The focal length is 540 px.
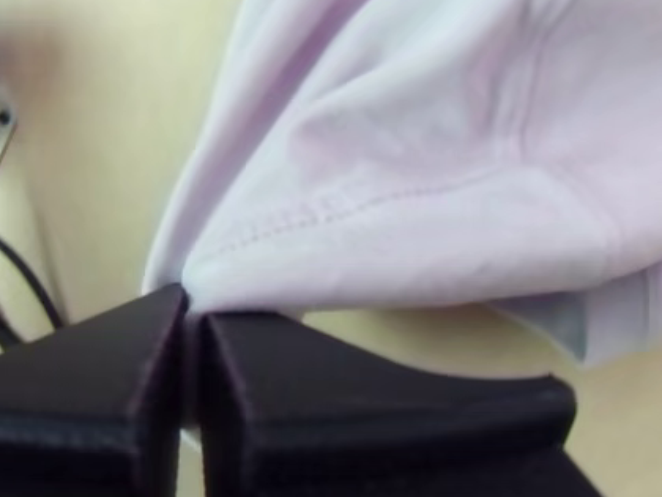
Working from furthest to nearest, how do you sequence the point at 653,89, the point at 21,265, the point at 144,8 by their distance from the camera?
the point at 21,265 → the point at 144,8 → the point at 653,89

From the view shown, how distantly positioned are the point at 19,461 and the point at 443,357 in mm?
176

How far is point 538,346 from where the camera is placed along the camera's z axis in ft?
0.587

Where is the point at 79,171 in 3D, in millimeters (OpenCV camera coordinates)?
(-119, -35, 236)

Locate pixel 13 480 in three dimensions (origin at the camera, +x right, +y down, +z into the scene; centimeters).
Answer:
(-2.4, 2.0, 3.6)

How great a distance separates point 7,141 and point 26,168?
0.83 inches

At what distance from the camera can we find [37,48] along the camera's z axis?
233 millimetres

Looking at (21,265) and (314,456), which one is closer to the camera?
(314,456)

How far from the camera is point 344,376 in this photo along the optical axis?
6.0cm

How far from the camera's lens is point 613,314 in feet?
0.547

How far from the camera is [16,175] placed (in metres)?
0.252

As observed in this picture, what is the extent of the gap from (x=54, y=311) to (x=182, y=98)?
13.2cm

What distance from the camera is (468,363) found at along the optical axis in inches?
7.69

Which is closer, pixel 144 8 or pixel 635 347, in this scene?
pixel 635 347

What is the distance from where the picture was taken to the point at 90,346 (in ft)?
0.209

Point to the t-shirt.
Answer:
[450,112]

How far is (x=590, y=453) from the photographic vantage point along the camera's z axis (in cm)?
18.6
